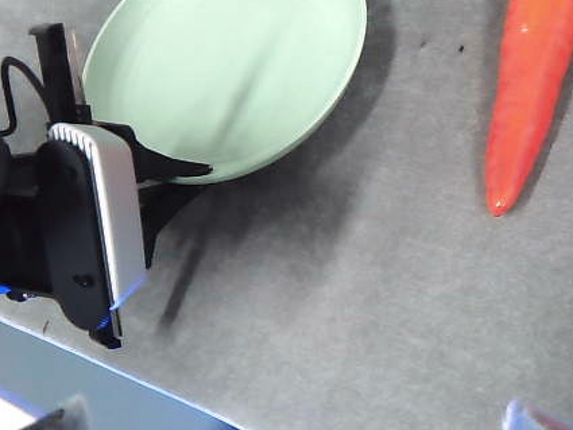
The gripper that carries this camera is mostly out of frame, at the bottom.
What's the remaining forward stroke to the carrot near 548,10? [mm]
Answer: 226
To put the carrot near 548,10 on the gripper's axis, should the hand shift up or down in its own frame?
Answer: up
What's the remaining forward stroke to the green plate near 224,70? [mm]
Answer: 332
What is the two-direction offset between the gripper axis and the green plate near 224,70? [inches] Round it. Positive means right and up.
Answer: (-2, 3)
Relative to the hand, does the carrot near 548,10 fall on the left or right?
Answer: right
